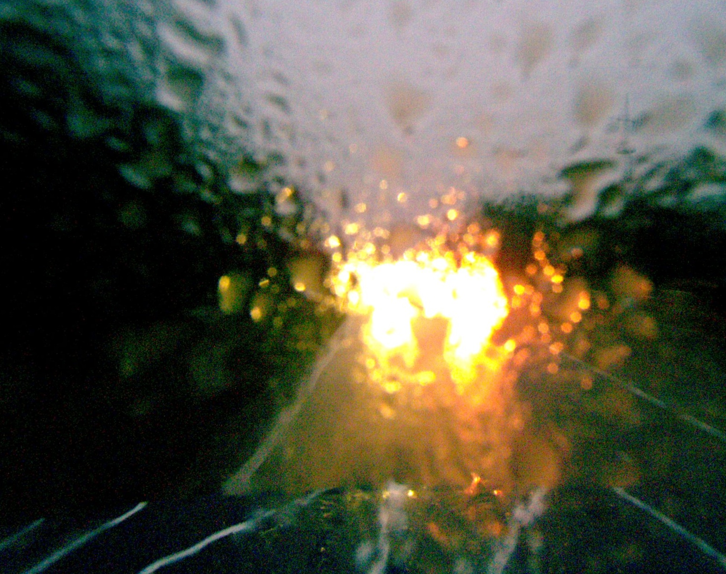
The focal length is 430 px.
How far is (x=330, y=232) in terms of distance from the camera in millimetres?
39222

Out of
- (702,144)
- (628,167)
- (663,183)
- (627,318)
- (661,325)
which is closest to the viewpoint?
(661,325)

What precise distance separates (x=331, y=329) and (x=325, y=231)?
90.8ft

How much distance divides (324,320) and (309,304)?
5.46 metres

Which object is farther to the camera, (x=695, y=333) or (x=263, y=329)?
(x=263, y=329)

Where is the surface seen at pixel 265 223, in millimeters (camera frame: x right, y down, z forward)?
(-5735, -3764, 25768)

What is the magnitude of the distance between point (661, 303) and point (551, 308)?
3636 millimetres

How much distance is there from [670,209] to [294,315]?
26587 mm

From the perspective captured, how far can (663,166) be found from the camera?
29950mm

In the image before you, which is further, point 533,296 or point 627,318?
point 533,296

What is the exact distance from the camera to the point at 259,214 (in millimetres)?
24918

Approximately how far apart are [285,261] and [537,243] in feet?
113

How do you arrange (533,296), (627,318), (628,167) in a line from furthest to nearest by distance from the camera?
(628,167) > (533,296) > (627,318)

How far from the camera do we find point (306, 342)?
10300 millimetres

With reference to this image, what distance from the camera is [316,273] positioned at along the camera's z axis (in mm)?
35166

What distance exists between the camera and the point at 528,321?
10.9 meters

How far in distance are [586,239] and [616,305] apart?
93.6ft

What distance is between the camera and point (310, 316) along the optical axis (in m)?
15.2

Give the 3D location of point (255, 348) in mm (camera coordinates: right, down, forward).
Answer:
(-2318, 1312, 9562)

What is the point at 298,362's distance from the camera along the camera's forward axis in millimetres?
8193

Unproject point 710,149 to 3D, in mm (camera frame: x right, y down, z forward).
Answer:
(43731, -17243, 50196)

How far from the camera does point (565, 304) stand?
14401 mm
